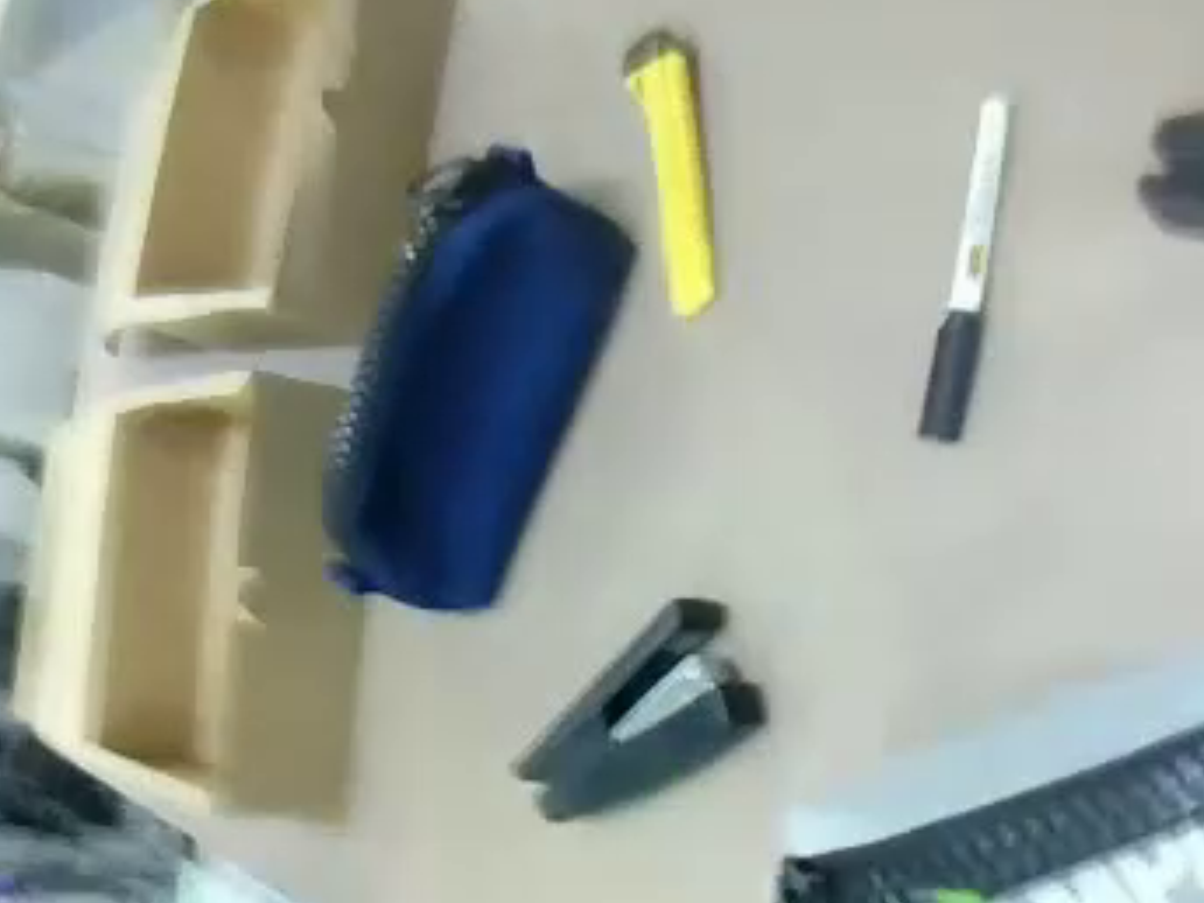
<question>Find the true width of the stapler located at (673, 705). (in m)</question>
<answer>About 0.054 m.</answer>
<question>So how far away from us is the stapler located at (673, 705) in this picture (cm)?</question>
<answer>Approximately 51.1 cm.</answer>
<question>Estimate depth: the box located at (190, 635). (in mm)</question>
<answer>Roughly 833 mm.</answer>
